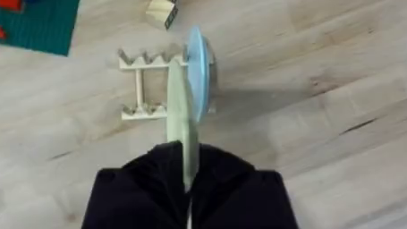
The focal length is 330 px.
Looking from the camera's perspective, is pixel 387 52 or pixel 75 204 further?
pixel 387 52

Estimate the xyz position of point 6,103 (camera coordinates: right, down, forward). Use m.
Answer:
(-0.277, -0.016, 0.446)

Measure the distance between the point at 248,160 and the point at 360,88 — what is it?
0.589ft

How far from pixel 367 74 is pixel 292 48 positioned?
0.105m

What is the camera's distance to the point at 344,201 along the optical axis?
0.440m

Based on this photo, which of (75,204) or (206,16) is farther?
(206,16)

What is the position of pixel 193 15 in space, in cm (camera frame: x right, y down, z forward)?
(-1.4, -13.9, 46.5)

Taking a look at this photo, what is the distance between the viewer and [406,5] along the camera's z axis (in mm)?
471

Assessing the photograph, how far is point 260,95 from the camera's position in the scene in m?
0.454

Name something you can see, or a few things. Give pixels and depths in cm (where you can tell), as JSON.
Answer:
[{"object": "pale blue plate", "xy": [198, 64], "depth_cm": 34.7}, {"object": "cream plate", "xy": [180, 119]}]

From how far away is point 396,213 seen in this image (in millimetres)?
440

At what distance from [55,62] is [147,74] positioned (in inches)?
5.20

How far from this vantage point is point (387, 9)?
1.543 feet

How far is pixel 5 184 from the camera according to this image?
0.433 metres

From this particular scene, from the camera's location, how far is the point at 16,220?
1.406ft

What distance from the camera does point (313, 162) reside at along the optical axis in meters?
0.445

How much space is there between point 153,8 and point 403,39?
13.47 inches
